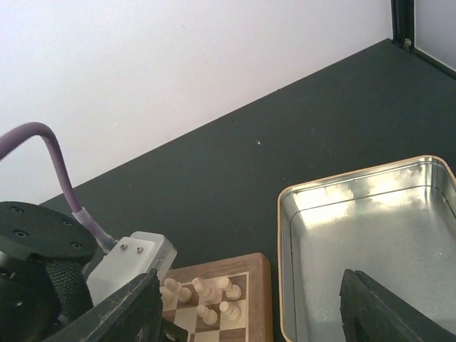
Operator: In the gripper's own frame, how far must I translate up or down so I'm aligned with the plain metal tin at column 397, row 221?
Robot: Move 4.6 in down.
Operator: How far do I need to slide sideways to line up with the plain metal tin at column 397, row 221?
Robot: I'd say 6.8 in right.
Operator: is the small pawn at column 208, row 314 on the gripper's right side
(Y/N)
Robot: N
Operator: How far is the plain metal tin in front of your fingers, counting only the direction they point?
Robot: That'd be 8.8 in.
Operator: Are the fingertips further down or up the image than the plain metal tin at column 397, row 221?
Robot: The fingertips are further down in the image.
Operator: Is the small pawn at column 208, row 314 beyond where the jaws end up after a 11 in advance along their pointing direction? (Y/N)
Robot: N
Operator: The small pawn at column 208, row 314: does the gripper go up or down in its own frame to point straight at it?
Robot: Go down.
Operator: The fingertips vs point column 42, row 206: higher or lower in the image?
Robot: In the image, the fingertips appear lower than point column 42, row 206.
